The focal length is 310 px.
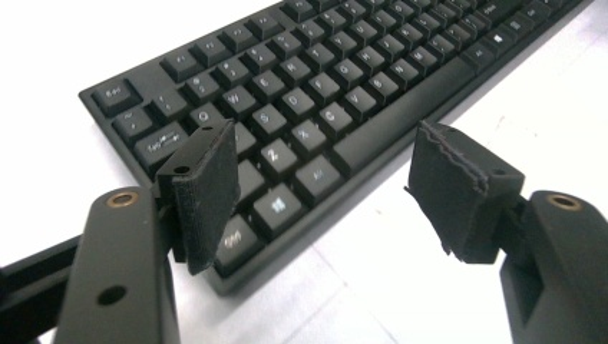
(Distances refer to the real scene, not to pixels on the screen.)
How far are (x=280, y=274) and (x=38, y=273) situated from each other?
0.291 ft

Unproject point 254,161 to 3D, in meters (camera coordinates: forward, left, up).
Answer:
(0.150, 0.023, 0.005)

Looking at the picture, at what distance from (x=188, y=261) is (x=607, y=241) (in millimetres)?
93

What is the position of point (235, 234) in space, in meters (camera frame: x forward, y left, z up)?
(0.128, 0.027, -0.026)

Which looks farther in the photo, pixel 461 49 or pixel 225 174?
pixel 461 49

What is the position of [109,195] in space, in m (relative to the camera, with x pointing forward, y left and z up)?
(0.076, 0.047, -0.006)

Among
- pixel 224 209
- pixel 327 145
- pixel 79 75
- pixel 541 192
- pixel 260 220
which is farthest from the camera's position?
pixel 79 75

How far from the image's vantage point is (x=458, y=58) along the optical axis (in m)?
0.193

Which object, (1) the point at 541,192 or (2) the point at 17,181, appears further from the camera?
(2) the point at 17,181

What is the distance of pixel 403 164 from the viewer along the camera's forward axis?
0.172 meters

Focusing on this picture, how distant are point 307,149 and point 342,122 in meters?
0.025

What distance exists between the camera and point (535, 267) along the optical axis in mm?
67

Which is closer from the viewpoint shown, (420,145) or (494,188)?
(494,188)

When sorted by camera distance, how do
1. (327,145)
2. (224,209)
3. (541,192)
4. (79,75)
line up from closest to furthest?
(541,192) < (224,209) < (327,145) < (79,75)

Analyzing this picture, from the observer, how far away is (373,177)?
15.4 cm

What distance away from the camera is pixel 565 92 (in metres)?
0.211

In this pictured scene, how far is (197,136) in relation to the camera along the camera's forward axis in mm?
97

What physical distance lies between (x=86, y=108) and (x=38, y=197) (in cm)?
4.8

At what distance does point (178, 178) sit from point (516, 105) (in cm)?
21.7

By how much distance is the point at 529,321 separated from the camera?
0.063 meters

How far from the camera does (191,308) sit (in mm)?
127

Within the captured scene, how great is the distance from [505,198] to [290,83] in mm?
125

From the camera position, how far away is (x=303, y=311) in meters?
0.131
